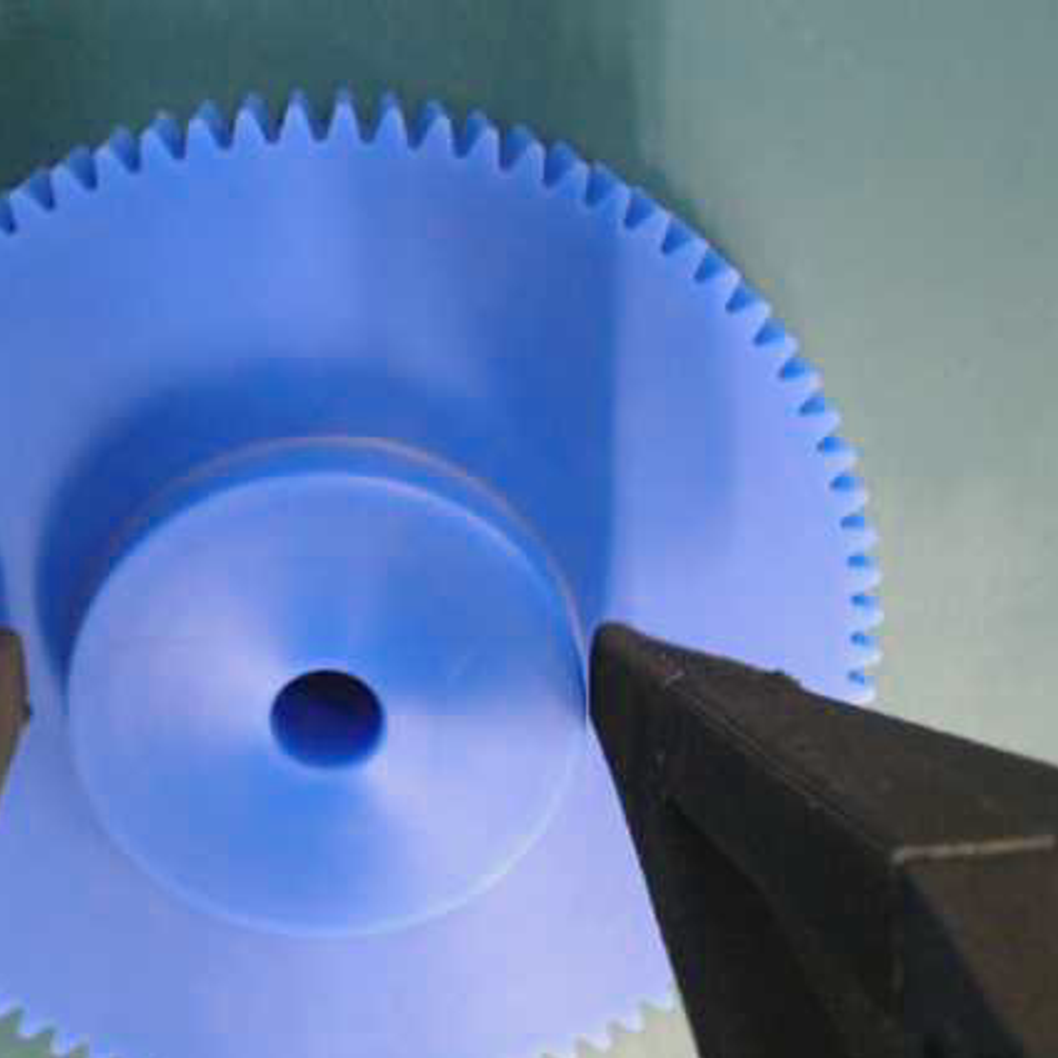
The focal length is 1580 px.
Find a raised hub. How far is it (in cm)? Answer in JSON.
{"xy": [329, 823], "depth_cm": 18.5}
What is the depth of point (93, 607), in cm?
17.5
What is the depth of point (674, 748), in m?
0.137
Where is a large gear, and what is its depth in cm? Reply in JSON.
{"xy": [339, 376], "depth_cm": 17.5}
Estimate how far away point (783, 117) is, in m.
0.177
